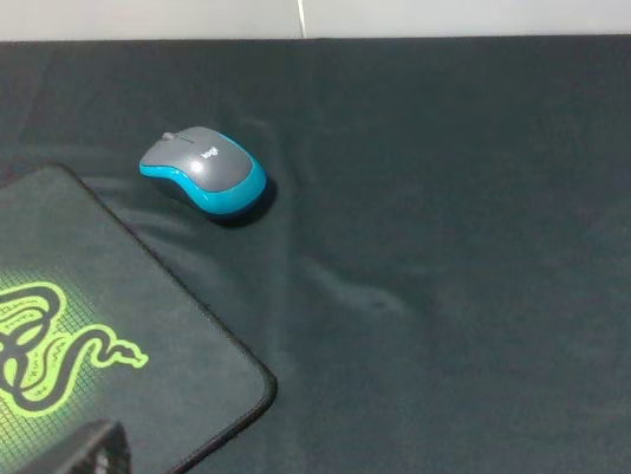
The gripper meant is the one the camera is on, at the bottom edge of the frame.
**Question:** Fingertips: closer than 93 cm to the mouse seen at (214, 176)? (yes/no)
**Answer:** Yes

